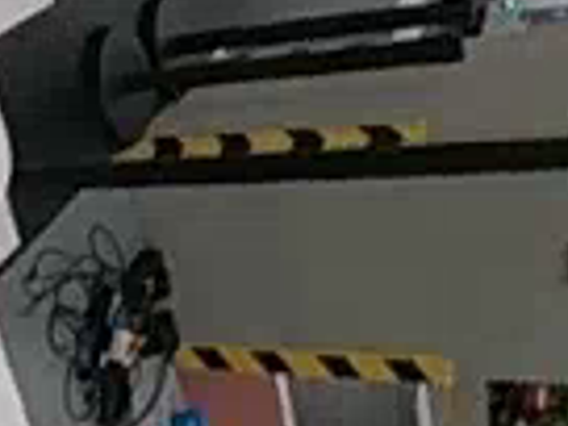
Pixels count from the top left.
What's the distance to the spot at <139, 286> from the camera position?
Somewhere near 94.3 in.
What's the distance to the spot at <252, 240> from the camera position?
Somewhere near 96.5 in.
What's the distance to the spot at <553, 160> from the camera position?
Somewhere near 53.5 in.
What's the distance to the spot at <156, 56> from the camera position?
Somewhere near 102.8 in.
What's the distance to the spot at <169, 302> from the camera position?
Somewhere near 101.6 in.
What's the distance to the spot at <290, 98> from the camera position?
Somewhere near 101.2 in.
